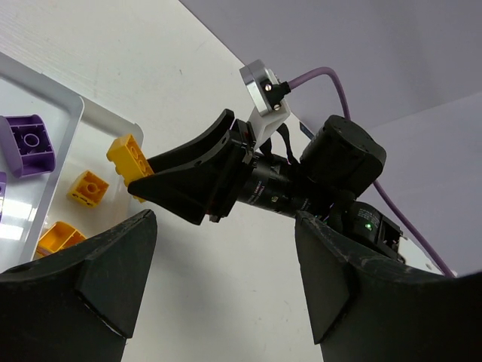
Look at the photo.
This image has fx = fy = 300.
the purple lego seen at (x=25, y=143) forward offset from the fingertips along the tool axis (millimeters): 130
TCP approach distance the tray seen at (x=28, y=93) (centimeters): 21
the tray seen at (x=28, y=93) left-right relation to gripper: left
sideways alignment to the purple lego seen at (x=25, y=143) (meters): left by 0.20
